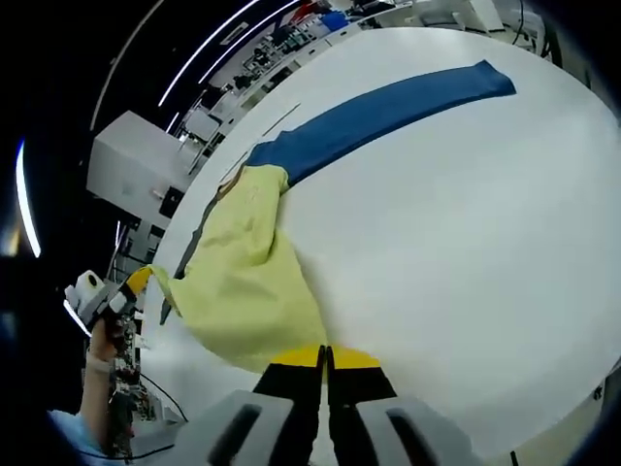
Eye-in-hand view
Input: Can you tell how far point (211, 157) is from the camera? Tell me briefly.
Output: About 947 millimeters.
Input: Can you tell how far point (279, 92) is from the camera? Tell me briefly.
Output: About 602 millimeters.
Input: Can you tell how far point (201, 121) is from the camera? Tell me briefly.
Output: About 1710 millimeters.
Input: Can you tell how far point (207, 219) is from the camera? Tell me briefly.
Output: About 409 millimeters.
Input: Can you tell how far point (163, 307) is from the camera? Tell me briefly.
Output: About 507 millimeters.
